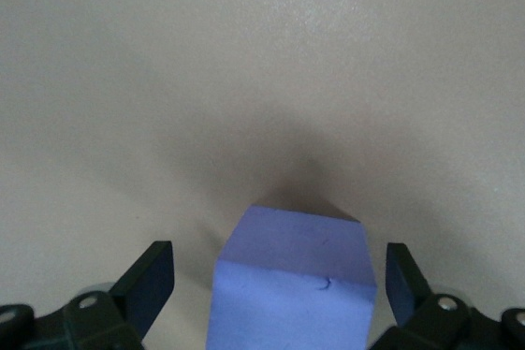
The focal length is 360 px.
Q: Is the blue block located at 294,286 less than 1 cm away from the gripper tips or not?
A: no
